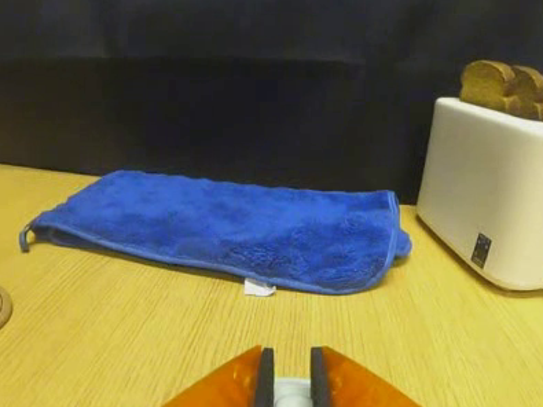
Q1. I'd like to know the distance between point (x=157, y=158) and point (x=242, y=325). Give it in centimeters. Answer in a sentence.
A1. Taking depth into account, point (x=157, y=158) and point (x=242, y=325) are 36.0 centimeters apart.

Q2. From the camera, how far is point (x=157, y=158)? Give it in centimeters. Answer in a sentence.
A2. Point (x=157, y=158) lies at roughly 59.2 centimeters from the camera.

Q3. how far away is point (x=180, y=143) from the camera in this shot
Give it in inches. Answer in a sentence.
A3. Point (x=180, y=143) appears at a camera distance of 22.9 inches.

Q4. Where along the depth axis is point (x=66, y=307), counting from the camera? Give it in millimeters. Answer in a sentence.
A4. Point (x=66, y=307) is at a depth of 298 millimeters.

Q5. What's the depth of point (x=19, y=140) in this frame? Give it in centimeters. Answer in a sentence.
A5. The z-distance from the camera to point (x=19, y=140) is 59.3 centimeters.

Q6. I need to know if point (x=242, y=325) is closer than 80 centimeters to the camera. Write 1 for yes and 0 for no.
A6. 1

